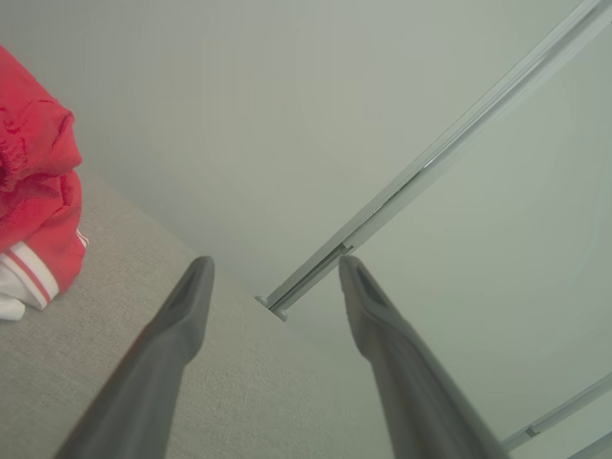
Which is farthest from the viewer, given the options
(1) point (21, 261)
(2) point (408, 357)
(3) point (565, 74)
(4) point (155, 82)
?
(3) point (565, 74)

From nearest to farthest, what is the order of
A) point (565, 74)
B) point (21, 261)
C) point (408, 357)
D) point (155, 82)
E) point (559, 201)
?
point (408, 357)
point (21, 261)
point (155, 82)
point (565, 74)
point (559, 201)

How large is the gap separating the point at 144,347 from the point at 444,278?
2.961ft

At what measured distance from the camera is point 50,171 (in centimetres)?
18.2

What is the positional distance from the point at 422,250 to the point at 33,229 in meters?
0.804

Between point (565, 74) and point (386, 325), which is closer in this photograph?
point (386, 325)

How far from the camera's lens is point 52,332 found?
7.78 inches

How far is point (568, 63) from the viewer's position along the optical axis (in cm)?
69.4

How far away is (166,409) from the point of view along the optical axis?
0.066m

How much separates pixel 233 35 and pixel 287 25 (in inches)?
4.35

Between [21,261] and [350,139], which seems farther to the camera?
[350,139]

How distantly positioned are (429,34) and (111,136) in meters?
0.701

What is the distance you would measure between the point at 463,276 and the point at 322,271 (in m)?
0.376

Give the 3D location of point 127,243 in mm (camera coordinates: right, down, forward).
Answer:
(-197, 16, 336)

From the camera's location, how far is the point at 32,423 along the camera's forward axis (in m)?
0.156

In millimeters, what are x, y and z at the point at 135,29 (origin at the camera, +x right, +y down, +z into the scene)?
(-335, -397, 578)

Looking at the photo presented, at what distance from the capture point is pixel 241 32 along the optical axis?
608mm

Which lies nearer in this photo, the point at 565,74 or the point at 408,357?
the point at 408,357

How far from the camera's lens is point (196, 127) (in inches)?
26.04

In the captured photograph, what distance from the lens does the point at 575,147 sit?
76.6 cm

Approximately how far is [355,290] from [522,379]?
123.3 centimetres

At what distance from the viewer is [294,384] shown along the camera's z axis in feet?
1.269

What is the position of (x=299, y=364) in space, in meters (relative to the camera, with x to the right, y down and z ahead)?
(-0.009, 0.186, 0.435)
